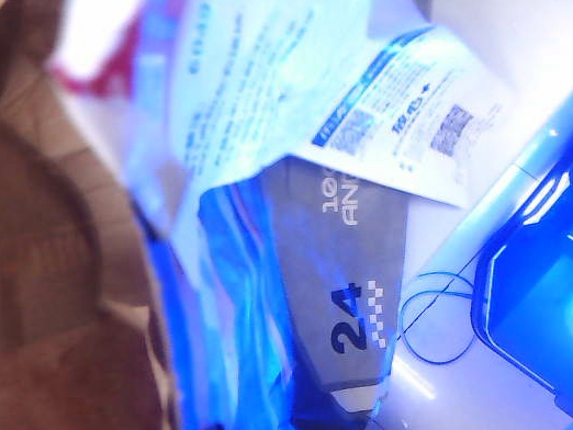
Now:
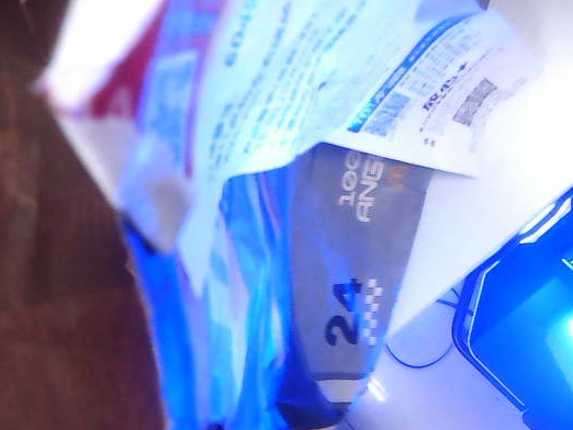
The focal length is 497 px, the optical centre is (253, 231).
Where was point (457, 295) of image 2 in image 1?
[470, 285]
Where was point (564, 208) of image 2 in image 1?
[563, 183]
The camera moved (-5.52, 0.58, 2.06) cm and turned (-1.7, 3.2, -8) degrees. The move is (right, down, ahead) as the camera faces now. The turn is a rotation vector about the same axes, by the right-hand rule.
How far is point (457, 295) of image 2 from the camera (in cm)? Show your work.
In image 1: (470, 285)
Lens distortion: small
Without the rotation = (470, 285) rotated by (1.7, -3.2, 8) degrees = (429, 296)
Shift in x = 429 - 457 = -28 px
Pixels from centre = 429 - 253 = 176 px
Depth = (focal length * move right - pixels from centre * move ahead) / shift = (497 * (-5.52) - 176 * 2.06) / (-28) = (-2743.44 - 362.56) / (-28) = -3106 / (-28) = 110.9 cm
